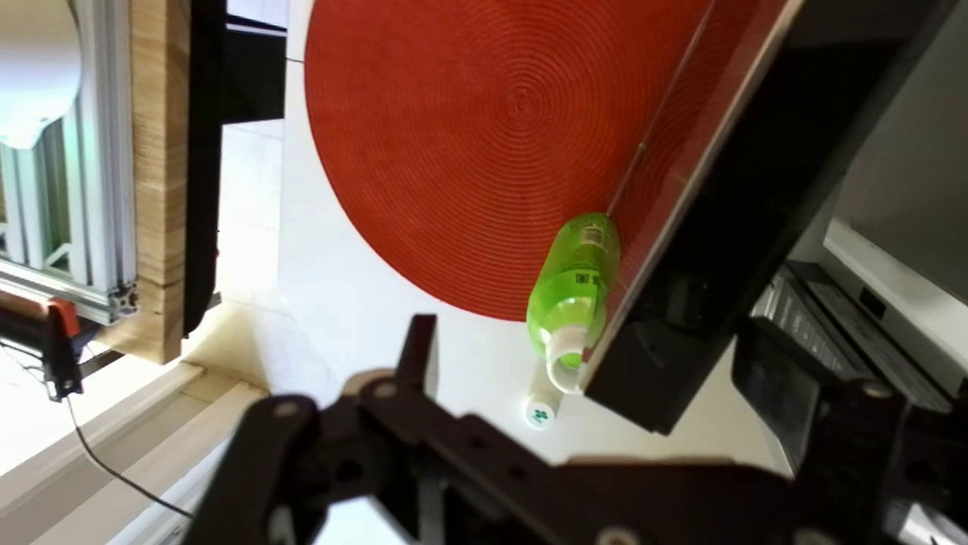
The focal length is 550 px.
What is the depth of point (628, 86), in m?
0.41
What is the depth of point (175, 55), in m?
0.50
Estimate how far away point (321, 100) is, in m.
0.47
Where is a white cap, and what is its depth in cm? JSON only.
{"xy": [566, 343], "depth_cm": 27.2}
